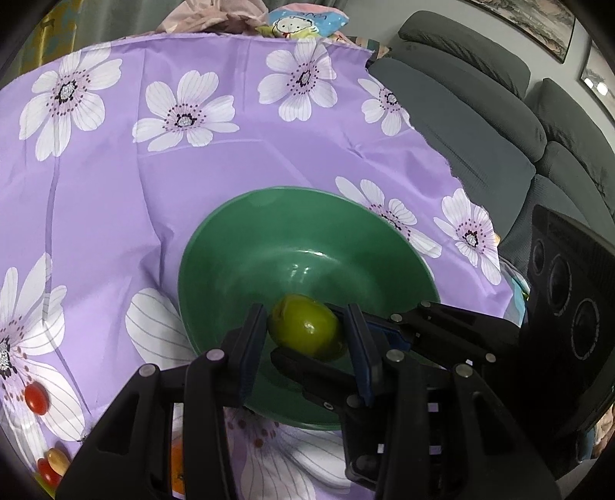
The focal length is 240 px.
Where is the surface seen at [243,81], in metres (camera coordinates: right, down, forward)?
(-0.153, -0.399, 0.435)

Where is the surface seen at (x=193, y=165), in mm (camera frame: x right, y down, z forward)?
(-173, -128, 309)

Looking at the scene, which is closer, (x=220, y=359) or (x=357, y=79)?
(x=220, y=359)

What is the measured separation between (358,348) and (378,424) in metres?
0.032

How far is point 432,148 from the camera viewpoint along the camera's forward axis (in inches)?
20.52

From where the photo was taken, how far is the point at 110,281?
0.148 meters

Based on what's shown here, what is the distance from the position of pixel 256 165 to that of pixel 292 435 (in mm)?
364

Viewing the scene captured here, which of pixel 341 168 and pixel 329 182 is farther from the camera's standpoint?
pixel 341 168

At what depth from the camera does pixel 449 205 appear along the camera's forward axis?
0.515m

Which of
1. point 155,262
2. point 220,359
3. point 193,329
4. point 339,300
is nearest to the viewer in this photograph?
point 220,359

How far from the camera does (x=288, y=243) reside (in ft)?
0.802

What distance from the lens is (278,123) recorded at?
0.514 meters

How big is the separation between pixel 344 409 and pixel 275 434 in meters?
0.101

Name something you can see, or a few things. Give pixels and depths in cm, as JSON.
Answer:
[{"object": "green fruit", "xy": [305, 327], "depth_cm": 10.4}, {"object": "table", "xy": [115, 192], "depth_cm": 22.9}, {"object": "green bowl", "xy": [238, 246], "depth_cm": 20.7}]

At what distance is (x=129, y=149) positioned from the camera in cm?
29.4

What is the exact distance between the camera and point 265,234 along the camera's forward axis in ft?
0.741

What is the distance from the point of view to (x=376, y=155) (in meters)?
0.551

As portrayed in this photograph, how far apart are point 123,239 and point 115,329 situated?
0.334ft
